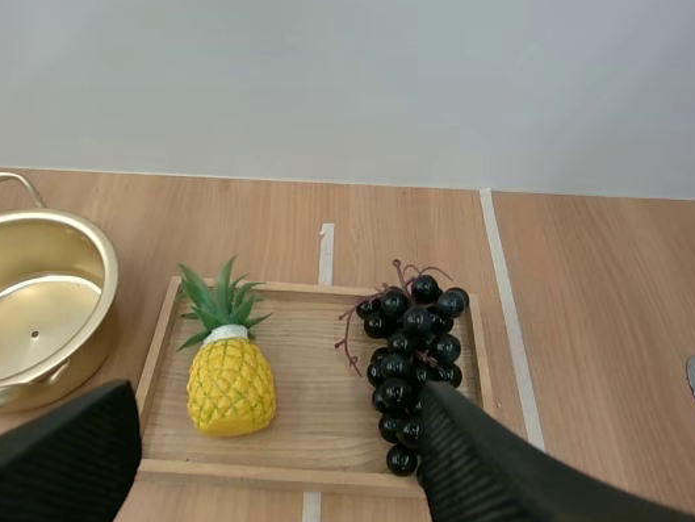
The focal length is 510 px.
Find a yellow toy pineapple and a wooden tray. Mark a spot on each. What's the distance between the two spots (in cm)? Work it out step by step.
Yellow toy pineapple: pixel (230, 384), depth ≈ 32.9 cm
Wooden tray: pixel (321, 443), depth ≈ 36.5 cm
Offset in the image plane ≈ 7.7 cm
Depth offset = 36.5 - 32.9 = 3.6 cm
Straight-line distance = √(offset in the image plane² + depth offset²) = √(7.7² + 3.6²) = 8.5 cm
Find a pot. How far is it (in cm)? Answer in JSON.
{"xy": [13, 287], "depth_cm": 42.7}
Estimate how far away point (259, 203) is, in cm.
51.9
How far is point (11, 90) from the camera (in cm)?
46.2
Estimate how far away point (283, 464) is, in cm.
35.5
